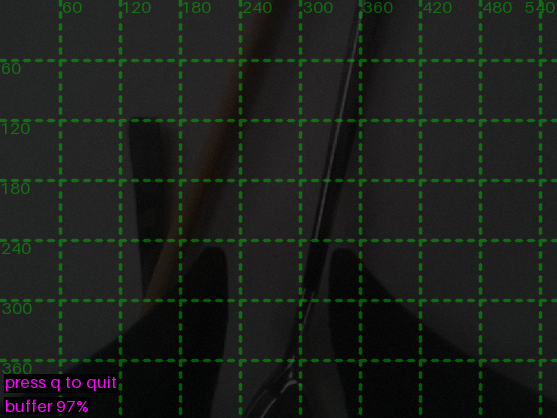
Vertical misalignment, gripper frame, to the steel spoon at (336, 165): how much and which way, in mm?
32 mm up
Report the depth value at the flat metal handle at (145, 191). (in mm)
about 141 mm
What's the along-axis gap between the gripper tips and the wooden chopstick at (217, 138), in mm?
about 35 mm
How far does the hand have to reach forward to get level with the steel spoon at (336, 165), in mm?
about 31 mm
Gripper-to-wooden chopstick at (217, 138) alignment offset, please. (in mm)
19 mm to the left and 39 mm up
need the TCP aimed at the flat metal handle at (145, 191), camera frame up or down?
up
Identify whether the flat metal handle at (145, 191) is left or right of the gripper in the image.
left
